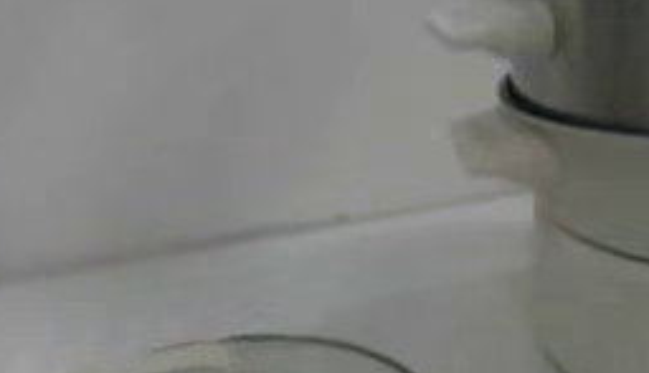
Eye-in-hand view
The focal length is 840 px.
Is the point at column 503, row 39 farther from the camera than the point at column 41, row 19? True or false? False
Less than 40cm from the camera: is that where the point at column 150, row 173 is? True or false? False
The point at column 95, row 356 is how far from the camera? 55.4cm
